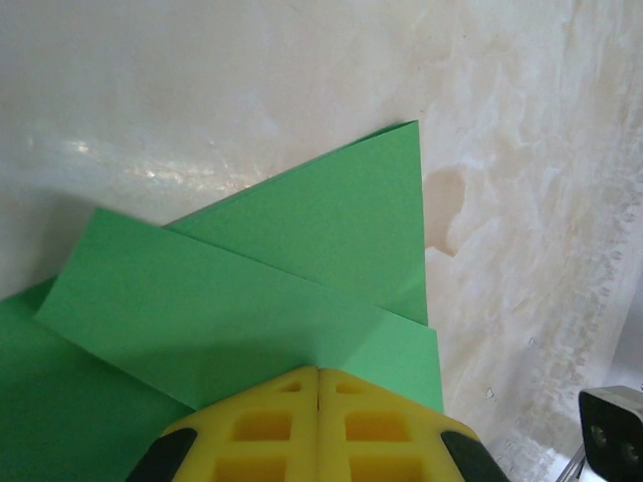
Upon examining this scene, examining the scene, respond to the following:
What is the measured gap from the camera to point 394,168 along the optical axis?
9.3 centimetres

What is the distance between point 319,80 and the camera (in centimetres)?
7.4

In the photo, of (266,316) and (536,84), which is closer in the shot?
(266,316)

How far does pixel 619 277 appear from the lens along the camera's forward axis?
40.2 centimetres

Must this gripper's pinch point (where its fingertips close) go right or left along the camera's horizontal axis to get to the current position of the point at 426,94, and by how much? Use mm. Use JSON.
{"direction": "right", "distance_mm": 27}

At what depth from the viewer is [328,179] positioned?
8.0cm

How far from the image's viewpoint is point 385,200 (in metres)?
0.093

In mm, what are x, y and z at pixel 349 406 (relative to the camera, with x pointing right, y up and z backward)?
(6, -30, -72)

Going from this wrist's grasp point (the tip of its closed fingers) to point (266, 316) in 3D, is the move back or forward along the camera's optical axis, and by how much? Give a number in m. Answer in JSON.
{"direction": "back", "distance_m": 0.017}

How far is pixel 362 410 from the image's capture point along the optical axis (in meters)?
0.071

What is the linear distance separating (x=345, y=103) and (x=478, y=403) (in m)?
0.166

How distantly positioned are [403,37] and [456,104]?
30 mm

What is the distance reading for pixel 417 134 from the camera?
96mm

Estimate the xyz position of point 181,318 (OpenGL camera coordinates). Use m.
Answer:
(-0.022, -0.012, -0.065)

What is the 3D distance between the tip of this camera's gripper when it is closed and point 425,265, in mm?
49

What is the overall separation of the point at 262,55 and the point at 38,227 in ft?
0.137

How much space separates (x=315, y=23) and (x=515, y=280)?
15.2cm

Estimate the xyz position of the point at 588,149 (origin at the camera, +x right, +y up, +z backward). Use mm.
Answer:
(144, 50, -206)

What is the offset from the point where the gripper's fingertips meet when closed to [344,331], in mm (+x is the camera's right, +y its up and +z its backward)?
(6, 13, 0)

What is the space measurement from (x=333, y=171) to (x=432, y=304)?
0.223 ft

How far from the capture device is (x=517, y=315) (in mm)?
194

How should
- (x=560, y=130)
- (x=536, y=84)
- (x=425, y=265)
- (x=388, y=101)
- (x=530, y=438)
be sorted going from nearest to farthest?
(x=388, y=101) → (x=425, y=265) → (x=536, y=84) → (x=560, y=130) → (x=530, y=438)

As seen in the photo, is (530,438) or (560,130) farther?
(530,438)

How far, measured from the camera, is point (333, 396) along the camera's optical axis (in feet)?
0.249

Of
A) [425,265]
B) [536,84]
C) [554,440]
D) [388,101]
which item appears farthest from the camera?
[554,440]

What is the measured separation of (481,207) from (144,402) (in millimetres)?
117

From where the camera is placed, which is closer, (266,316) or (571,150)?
(266,316)
